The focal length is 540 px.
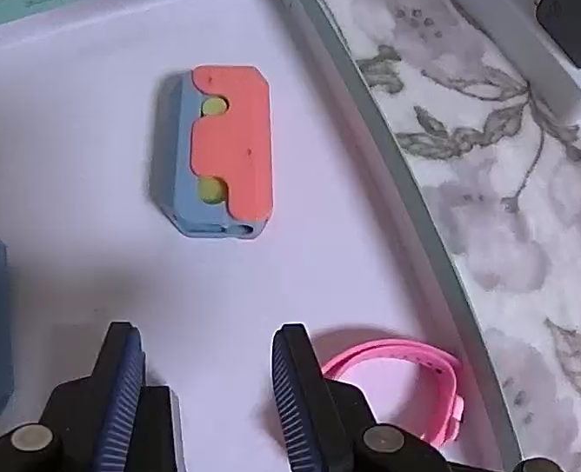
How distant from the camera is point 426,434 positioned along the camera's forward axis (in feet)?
0.604

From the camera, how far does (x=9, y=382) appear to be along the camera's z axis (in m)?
0.166

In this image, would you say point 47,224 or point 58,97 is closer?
point 47,224

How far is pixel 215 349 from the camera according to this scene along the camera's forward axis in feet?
0.627

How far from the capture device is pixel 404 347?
0.620 feet

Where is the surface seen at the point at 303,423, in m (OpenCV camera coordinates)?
(0.003, 0.033, 0.090)

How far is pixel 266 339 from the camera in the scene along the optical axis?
0.640 feet

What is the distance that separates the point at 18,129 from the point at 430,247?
0.590ft

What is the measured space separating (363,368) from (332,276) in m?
0.037

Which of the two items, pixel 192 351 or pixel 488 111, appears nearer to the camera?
pixel 192 351

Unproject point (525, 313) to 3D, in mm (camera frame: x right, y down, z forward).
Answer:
(102, 34, 214)

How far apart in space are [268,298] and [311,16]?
0.420 ft

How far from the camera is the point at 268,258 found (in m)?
0.206

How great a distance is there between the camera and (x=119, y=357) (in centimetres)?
10.2

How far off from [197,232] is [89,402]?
0.118m

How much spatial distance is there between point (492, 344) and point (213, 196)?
0.128m

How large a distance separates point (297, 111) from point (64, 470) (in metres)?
0.188

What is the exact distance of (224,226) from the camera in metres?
0.191

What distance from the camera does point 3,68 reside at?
0.222 meters

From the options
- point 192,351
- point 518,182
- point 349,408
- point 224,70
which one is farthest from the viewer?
point 518,182

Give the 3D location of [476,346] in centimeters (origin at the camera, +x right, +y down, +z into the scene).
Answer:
(6.7, 3.9, 18.1)

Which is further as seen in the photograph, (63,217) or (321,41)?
(321,41)

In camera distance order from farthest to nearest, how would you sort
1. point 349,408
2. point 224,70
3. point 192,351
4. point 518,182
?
point 518,182 → point 224,70 → point 192,351 → point 349,408
